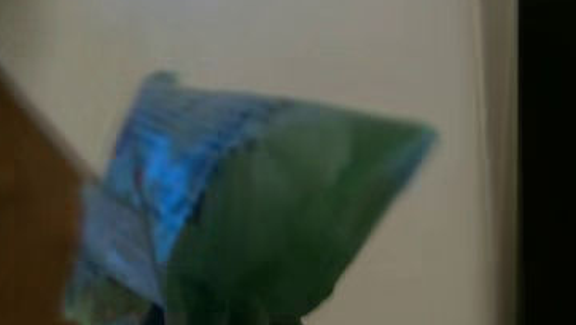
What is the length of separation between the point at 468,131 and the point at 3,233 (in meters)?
0.370

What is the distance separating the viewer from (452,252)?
0.503m

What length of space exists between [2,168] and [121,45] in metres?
0.158

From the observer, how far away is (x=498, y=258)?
50.4 cm

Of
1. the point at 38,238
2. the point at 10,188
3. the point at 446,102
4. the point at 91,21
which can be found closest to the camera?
the point at 91,21

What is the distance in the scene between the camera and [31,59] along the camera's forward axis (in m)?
0.369

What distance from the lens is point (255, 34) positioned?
32.5cm

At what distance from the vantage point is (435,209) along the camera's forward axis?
1.498 ft

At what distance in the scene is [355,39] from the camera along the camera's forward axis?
0.322 metres

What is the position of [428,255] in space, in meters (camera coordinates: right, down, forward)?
(0.129, 0.086, 0.510)

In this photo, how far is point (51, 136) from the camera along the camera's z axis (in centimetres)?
44.5

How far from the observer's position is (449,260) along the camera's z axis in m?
0.513

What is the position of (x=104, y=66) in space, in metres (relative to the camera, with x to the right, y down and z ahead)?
(-0.136, -0.071, 0.365)

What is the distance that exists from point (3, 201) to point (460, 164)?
365 millimetres

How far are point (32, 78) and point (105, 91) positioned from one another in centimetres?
6.2

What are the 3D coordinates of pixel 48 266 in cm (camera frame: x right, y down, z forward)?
(-21.8, 9.6, 44.9)

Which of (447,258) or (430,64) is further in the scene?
(447,258)

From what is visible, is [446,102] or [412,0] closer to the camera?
[412,0]

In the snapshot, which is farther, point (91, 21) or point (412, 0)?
point (91, 21)

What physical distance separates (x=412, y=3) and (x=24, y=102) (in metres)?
0.317

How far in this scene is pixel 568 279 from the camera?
1.892 feet

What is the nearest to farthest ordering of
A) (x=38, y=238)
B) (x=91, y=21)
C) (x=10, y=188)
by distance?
(x=91, y=21)
(x=10, y=188)
(x=38, y=238)
